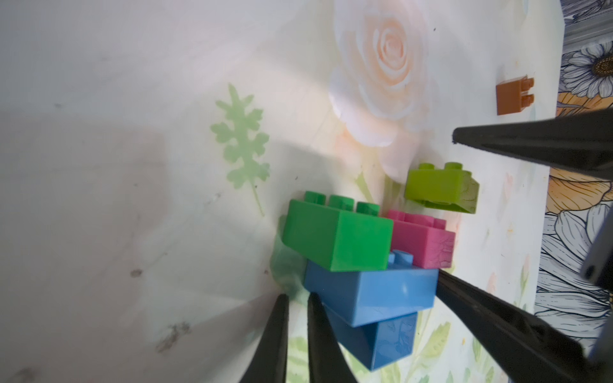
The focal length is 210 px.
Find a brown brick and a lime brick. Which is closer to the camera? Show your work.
Brown brick: at (512, 97), depth ≈ 23.7 cm
Lime brick: at (438, 187), depth ≈ 13.3 cm
Depths: 13.3 < 23.7
Closer: lime brick
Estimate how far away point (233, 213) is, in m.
0.08
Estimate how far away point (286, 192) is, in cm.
9.7
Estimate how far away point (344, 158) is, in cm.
11.6
